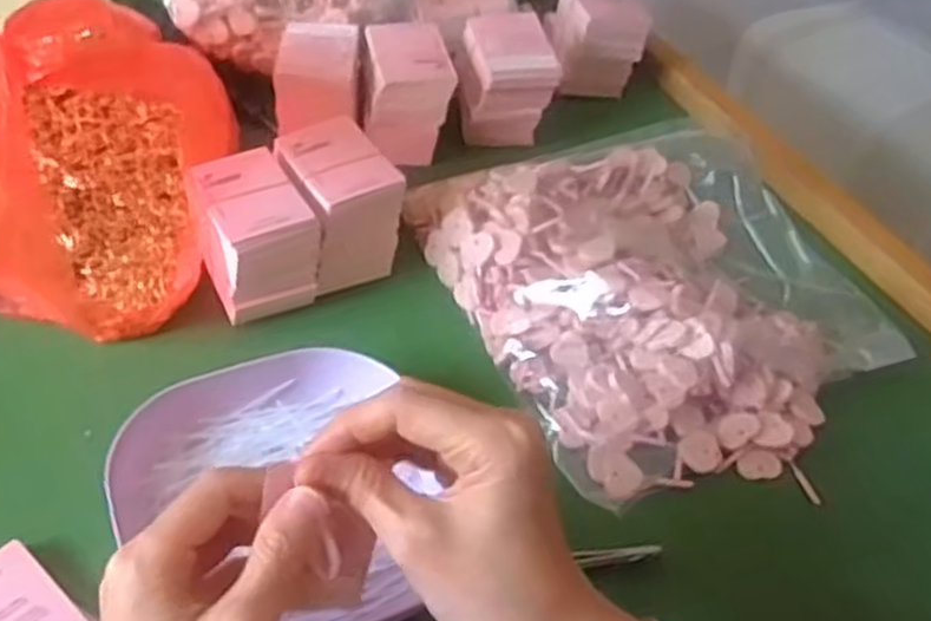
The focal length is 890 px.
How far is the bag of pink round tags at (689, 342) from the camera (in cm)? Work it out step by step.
Edge pixels: (588, 147), (816, 502)
Physical size ≈ 23.8 cm
Size in pixels = √((816 - 588)² + (502 - 147)²) = 422 px
Distance from the camera = focal length · physical size / size in pixels = 890 · 23.8 / 422 = 50.2 cm
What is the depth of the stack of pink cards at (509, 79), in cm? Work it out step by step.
Edge pixels: (510, 11), (510, 147)
Physical size ≈ 9.3 cm
Size in pixels = 147 - 11 = 136 px
Distance from the camera = focal length · physical size / size in pixels = 890 · 9.3 / 136 = 60.9 cm
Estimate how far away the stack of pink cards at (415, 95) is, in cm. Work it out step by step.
Edge pixels: (412, 21), (409, 168)
Physical size ≈ 9.7 cm
Size in pixels = √((412 - 409)² + (168 - 21)²) = 147 px
Distance from the camera = focal length · physical size / size in pixels = 890 · 9.7 / 147 = 58.7 cm
